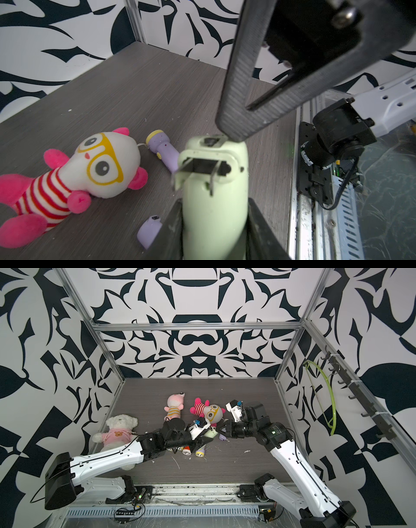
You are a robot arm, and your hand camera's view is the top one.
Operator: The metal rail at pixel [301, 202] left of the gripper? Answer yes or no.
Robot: No
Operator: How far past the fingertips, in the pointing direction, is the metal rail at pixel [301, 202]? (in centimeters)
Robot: 14.2 cm
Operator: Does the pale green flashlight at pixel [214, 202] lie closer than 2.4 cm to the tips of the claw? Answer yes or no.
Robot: No
